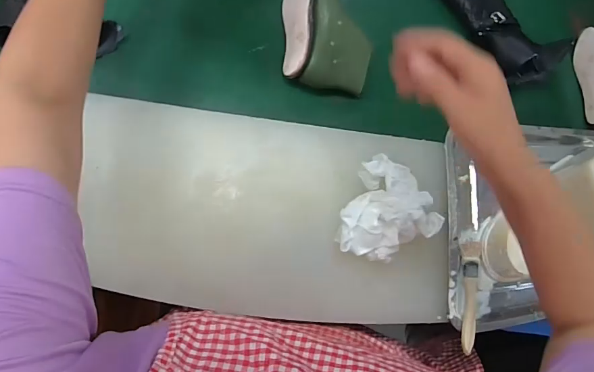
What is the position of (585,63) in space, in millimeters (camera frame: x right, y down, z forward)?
(609, -207, 684)

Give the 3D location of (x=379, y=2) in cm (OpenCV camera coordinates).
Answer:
(14.4, -29.5, 63.3)

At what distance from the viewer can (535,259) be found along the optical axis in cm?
32.7

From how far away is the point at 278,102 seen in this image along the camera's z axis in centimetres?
58.2

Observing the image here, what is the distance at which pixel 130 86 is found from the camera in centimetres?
56.3

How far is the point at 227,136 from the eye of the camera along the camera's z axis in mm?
528

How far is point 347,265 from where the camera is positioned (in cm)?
51.3

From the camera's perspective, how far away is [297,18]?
1.917 feet

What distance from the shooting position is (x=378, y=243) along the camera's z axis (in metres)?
0.486

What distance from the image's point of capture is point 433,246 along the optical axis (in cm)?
52.0

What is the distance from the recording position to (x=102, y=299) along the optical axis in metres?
0.600

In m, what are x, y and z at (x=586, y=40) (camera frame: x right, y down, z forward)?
(0.622, -0.257, 0.683)
